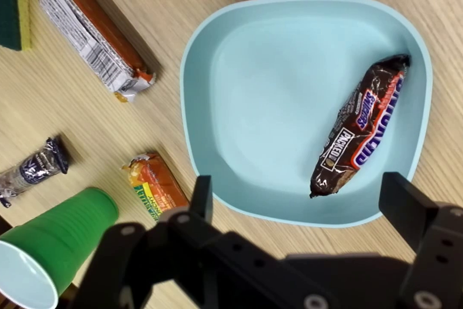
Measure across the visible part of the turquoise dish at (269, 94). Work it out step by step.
Real size ≈ 18.6 cm
Edge pixels: (181, 113), (428, 113)
Size in pixels = 428 − 181 = 247 px
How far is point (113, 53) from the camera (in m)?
0.269
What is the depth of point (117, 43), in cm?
27.1
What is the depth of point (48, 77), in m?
0.334
